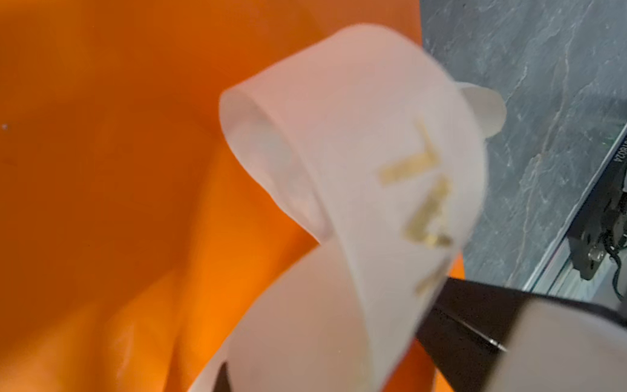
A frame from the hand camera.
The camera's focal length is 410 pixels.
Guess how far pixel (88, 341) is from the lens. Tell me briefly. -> 0.109 m or so.
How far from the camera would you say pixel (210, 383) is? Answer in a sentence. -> The camera is 0.135 m from pixel (210, 383).
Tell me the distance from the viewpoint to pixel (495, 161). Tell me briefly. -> Depth: 0.265 m.
